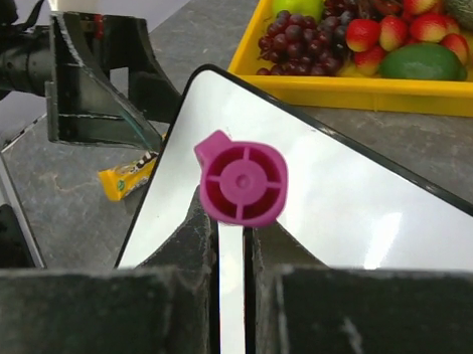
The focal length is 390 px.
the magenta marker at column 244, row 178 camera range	3 inches
